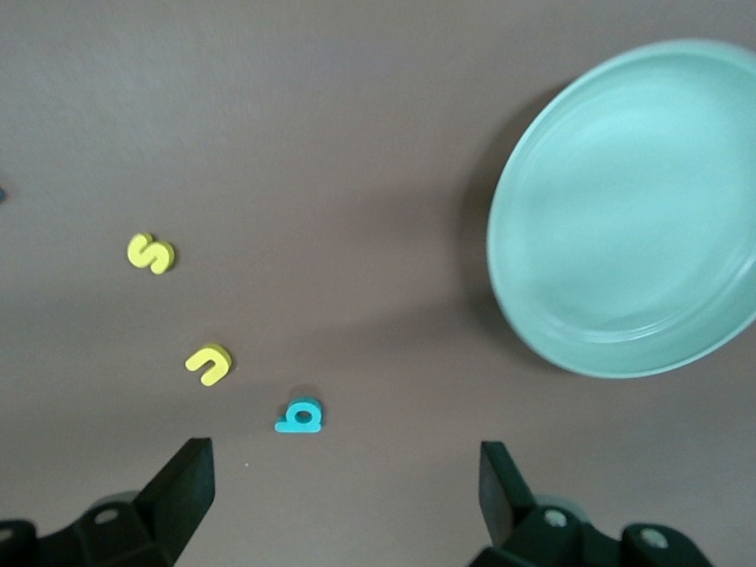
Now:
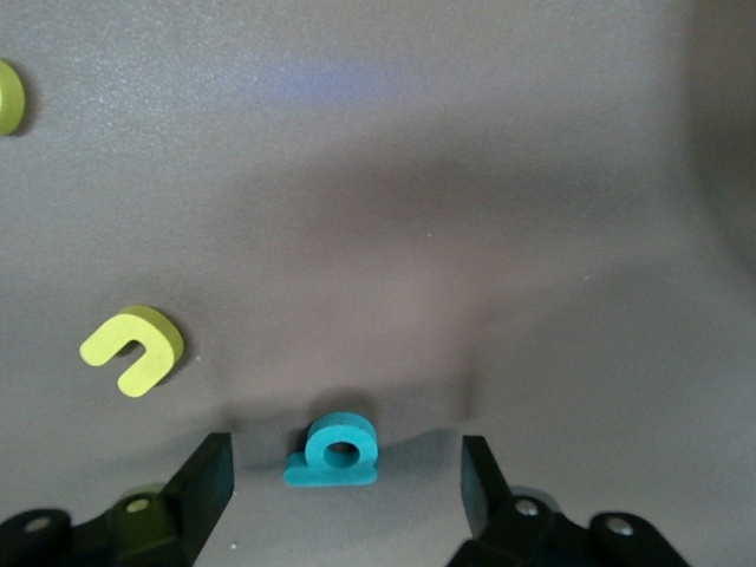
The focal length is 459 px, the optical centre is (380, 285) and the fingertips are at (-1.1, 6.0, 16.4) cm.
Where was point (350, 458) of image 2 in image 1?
[307, 418]
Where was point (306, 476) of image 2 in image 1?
[286, 427]
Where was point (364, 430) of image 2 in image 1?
[315, 405]
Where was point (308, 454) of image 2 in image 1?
[287, 416]
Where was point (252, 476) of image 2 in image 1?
[259, 426]
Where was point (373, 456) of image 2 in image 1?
[319, 418]
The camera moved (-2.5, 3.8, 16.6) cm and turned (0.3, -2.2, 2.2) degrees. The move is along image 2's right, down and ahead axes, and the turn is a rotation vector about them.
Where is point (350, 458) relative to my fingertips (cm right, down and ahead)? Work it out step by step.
In image 1: (307, 418)
Lens distortion: small
Without the rotation = (307, 418) rotated by (-0.3, 2.2, -2.2) degrees = (330, 422)
Parallax in y = 422 − 458 = -36 px
Pixels from centre = 422 − 285 = 137 px
Depth = (focal length × move down − pixels from centre × move ahead) ÷ parallax = (459 × 3.8 − 137 × 16.6) ÷ (-36) = (1744.2 − 2274.2) ÷ (-36) = -530 ÷ (-36) = 14.7 cm
Right of the camera = (x − centre x) × depth ÷ focal length = (350 − 380) × 14.7 ÷ 459 = -1.0 cm
Down from the camera = (y − centre y) × depth ÷ focal length = (458 − 285) × 14.7 ÷ 459 = 5.5 cm
Offset = (right, down, depth) − fingertips = (-1.0, 5.5, 14.7) − (-1.1, 6.0, 16.4) = (0.1, -0.5, -1.7) cm
Would the fingertips close on that exact spot? yes
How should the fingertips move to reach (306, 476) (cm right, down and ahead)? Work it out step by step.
In image 1: (286, 427)
Lens distortion: small
Without the rotation = (286, 427) rotated by (-0.3, 2.2, -2.2) degrees = (310, 432)
Parallax in y = 432 − 476 = -44 px
Pixels from centre = 432 − 285 = 147 px
Depth = (focal length × move down − pixels from centre × move ahead) ÷ parallax = (459 × 3.8 − 147 × 16.6) ÷ (-44) = (1744.2 − 2440.2) ÷ (-44) = -696 ÷ (-44) = 15.8 cm
Right of the camera = (x − centre x) × depth ÷ focal length = (306 − 380) × 15.8 ÷ 459 = -2.5 cm
Down from the camera = (y − centre y) × depth ÷ focal length = (476 − 285) × 15.8 ÷ 459 = 6.6 cm
Offset = (right, down, depth) − fingertips = (-2.5, 6.6, 15.8) − (-1.1, 6.0, 16.4) = (-1.4, 0.6, -0.6) cm
Would the fingertips close on that exact spot? yes
